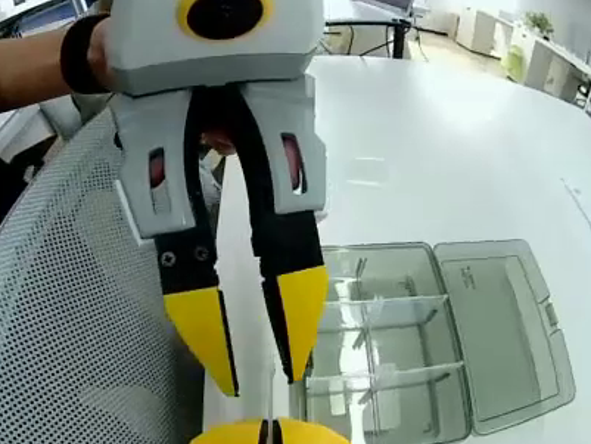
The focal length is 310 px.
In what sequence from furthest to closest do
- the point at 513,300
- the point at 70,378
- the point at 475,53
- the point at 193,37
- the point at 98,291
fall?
the point at 475,53 > the point at 513,300 > the point at 98,291 > the point at 70,378 > the point at 193,37

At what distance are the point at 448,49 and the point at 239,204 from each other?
4.303 meters

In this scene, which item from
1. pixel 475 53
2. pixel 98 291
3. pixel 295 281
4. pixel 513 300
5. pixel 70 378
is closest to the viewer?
pixel 295 281

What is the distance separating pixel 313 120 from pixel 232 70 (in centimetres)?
4.0

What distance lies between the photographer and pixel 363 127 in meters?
0.462

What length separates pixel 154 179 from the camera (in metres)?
0.106

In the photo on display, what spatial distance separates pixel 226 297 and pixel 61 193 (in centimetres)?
17.3

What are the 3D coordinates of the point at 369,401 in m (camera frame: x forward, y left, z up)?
(0.207, -0.061, -0.136)

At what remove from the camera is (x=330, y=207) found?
13.59 inches

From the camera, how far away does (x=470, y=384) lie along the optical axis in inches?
6.78

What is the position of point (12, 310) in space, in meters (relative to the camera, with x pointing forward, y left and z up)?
(0.130, 0.180, -0.047)

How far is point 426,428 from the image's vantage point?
0.189 meters

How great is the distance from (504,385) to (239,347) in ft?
0.740

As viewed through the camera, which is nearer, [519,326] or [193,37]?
[193,37]

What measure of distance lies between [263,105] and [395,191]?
0.907ft

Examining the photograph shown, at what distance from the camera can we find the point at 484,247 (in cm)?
25.6

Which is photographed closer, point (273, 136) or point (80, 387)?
point (273, 136)

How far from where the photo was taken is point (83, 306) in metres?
0.185

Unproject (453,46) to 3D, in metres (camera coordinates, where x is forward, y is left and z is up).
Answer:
(3.414, -2.218, 2.526)

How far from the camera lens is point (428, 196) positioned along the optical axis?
359 millimetres

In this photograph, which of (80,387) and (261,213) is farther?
(80,387)

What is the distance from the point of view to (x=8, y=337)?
0.120 meters

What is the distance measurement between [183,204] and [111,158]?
0.196 m
